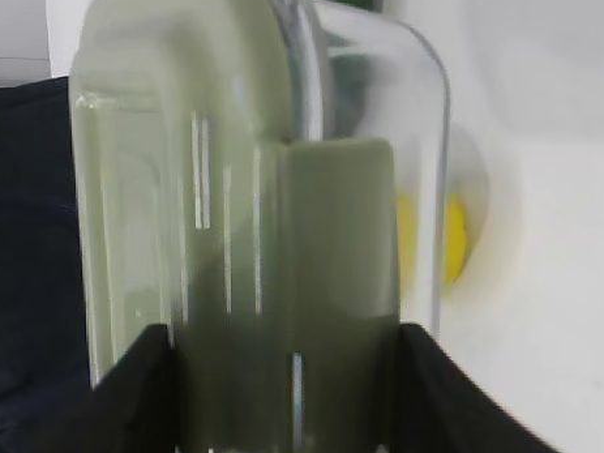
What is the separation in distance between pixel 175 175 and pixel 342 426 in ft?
0.159

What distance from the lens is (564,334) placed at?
0.248m

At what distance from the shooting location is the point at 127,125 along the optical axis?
0.427ft

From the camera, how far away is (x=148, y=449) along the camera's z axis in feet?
0.293

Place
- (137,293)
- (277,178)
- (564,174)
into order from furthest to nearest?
(564,174) > (137,293) > (277,178)

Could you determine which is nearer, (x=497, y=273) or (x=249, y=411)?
(x=249, y=411)

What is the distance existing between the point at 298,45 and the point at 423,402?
0.055 metres

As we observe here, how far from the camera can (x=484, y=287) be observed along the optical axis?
27.9 centimetres

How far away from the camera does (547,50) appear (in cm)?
24.5

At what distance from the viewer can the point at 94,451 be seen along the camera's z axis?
0.076 meters

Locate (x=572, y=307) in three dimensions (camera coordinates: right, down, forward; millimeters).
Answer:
(102, 30, 245)

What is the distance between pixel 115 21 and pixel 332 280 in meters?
0.072

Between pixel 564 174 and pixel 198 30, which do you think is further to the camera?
pixel 564 174

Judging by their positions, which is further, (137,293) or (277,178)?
(137,293)

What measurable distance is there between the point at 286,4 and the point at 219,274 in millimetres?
42

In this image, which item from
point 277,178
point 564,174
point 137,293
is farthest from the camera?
point 564,174

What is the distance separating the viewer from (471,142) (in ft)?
0.914

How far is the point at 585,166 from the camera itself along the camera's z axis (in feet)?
0.775

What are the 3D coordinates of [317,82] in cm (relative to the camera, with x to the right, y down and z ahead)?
(0.2, -2.1, 9.5)

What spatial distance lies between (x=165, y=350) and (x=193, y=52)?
47 millimetres

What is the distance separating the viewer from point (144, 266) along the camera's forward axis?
133mm

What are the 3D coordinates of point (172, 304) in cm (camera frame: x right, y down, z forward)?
(-2.2, 1.3, 10.9)

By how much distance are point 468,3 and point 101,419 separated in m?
0.245
